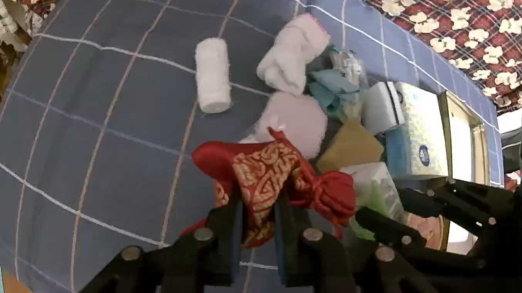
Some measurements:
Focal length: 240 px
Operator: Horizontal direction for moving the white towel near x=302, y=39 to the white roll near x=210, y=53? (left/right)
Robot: Left
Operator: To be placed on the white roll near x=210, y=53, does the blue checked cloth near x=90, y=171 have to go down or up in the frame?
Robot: Up
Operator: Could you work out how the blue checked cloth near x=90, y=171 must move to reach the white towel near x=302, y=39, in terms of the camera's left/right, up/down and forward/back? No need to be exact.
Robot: 22 centimetres right, 14 centimetres up, 6 centimetres forward
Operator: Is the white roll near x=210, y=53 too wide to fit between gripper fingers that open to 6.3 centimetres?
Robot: No
